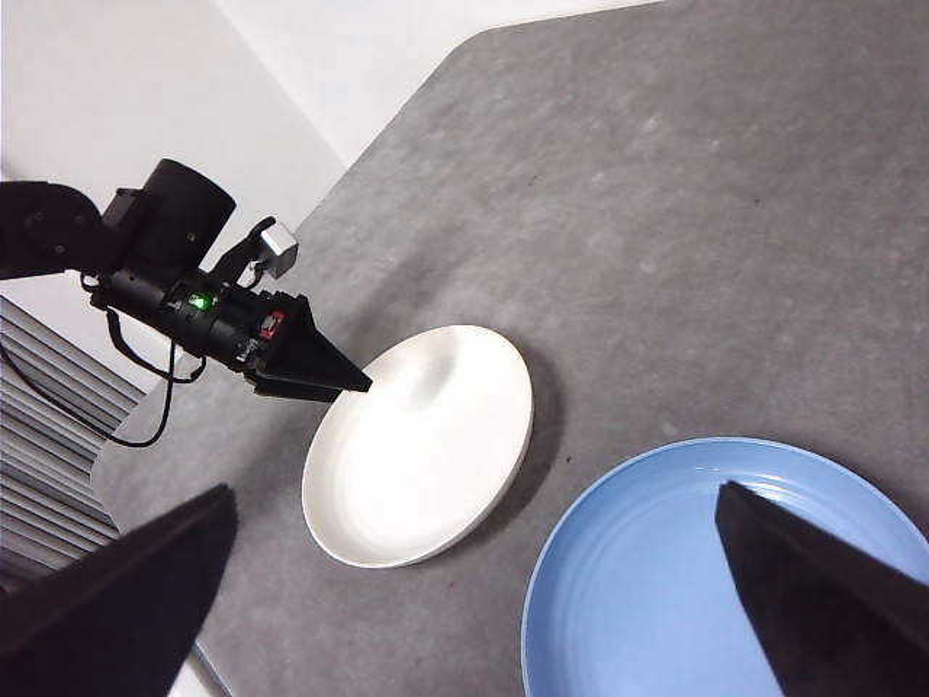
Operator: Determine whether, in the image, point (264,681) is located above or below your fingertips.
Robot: below
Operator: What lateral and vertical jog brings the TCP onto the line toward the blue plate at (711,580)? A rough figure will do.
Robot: 121 mm to the right; 163 mm down
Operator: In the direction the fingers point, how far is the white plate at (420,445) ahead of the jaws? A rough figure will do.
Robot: 332 mm
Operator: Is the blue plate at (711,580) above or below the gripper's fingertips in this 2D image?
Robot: below
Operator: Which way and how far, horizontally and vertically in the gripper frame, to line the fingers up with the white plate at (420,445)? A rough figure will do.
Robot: 43 mm to the left; 177 mm down
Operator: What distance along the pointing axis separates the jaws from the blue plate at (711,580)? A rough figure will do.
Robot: 168 mm
